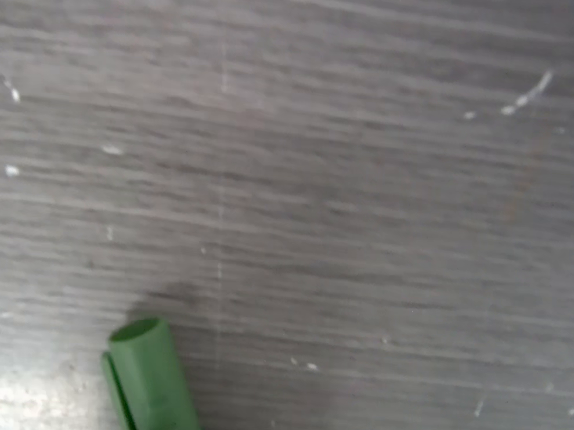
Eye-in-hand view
- the spot at pixel (x=446, y=127) distance from lens: 9.2cm
- sensor-to-spot at pixel (x=97, y=28) distance: 7.6cm
- estimated depth of the spot at pixel (x=453, y=22): 9.0cm
- distance from camera to the spot at pixel (x=369, y=208): 9.1cm
- the spot at pixel (x=369, y=208) to the spot at pixel (x=446, y=127) straight line: 2.2cm
